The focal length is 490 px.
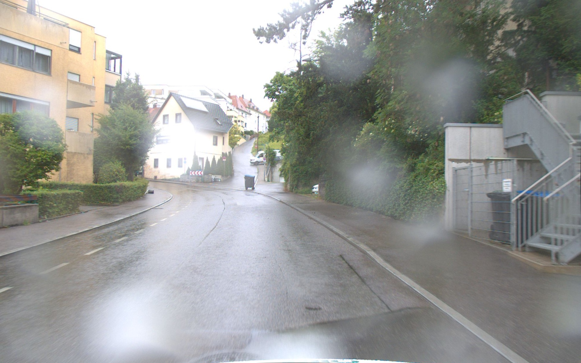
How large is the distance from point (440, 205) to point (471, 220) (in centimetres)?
179

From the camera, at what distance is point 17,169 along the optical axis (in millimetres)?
17592

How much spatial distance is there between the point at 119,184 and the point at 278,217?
417 inches

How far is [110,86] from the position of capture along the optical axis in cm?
4332

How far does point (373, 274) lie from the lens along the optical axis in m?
8.09

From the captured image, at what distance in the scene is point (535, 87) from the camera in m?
16.6

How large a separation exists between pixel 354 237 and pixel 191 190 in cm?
5521

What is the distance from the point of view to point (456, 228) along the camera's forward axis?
13.0 metres

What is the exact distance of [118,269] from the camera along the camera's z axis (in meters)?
8.30

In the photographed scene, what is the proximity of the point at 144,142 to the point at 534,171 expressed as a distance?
981 inches

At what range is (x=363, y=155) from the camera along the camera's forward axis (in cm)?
2231

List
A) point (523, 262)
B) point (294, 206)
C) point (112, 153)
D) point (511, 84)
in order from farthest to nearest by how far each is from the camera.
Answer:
point (112, 153)
point (294, 206)
point (511, 84)
point (523, 262)

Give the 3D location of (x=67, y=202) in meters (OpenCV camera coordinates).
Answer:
(-8.32, 0.84, 17.84)

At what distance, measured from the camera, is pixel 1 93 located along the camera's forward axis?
24573mm

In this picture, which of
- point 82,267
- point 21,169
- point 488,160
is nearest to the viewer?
point 82,267

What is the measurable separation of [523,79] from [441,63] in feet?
12.7

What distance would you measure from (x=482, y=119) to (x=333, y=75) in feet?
39.7

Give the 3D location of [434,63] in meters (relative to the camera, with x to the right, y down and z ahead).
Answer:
(4.31, -3.39, 15.20)

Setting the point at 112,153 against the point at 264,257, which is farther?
the point at 112,153

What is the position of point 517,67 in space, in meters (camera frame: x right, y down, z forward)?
(7.48, -3.58, 16.47)

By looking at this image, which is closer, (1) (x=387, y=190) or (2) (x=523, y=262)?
(2) (x=523, y=262)

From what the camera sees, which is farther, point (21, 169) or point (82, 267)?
point (21, 169)

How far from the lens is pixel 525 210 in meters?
9.95
